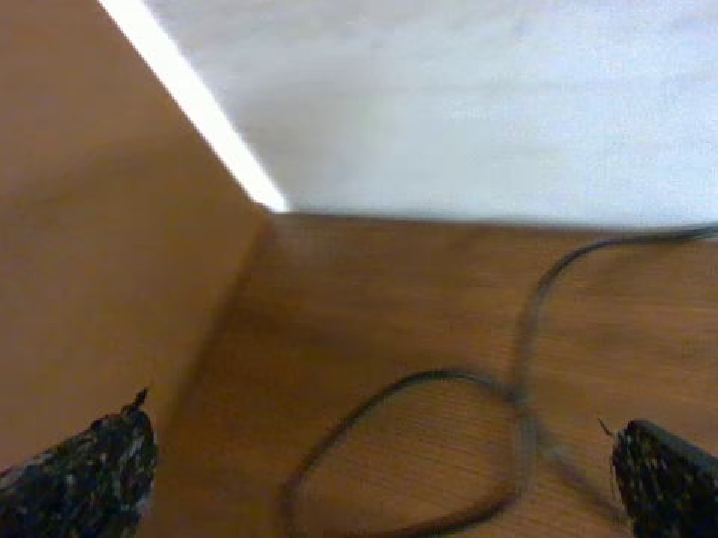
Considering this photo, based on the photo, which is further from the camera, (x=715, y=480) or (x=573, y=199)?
(x=573, y=199)

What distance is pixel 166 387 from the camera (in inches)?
9.72

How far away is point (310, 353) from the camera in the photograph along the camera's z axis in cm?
24.8

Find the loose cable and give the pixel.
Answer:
[515,404]

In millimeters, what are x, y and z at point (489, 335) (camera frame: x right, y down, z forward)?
(60, 31, 219)

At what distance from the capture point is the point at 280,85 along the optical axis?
0.21 m

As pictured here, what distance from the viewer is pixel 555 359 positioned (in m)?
0.20

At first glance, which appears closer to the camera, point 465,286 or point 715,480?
point 715,480

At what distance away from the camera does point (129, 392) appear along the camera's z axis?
227 mm

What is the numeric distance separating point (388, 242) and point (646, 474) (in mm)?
195

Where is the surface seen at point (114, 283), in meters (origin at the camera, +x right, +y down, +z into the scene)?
(-0.105, 0.006, 0.218)

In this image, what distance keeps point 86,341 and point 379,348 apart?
0.13 metres

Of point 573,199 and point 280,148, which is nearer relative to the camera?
point 573,199

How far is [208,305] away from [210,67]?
12.0cm

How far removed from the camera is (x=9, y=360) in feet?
0.60

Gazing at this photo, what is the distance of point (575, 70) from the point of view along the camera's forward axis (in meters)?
0.16

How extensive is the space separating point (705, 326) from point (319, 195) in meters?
0.20

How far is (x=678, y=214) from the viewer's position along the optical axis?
203 mm
